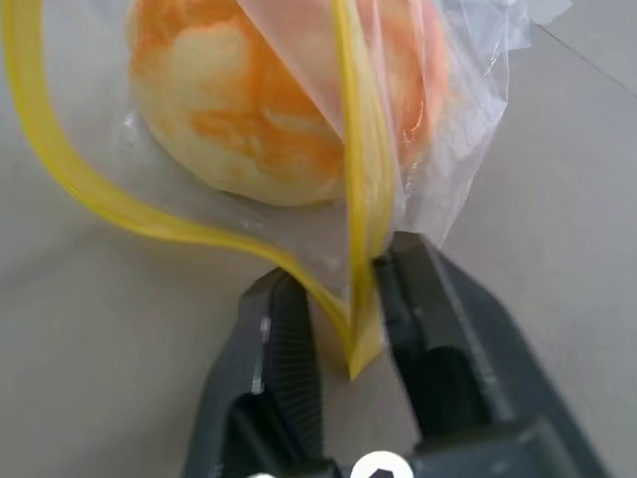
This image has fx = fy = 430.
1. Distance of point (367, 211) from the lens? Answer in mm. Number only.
79
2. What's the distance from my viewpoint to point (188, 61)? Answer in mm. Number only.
85
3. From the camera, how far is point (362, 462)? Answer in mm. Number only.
59
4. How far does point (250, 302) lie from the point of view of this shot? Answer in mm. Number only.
78
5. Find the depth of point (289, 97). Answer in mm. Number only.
84
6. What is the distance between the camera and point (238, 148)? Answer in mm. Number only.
93
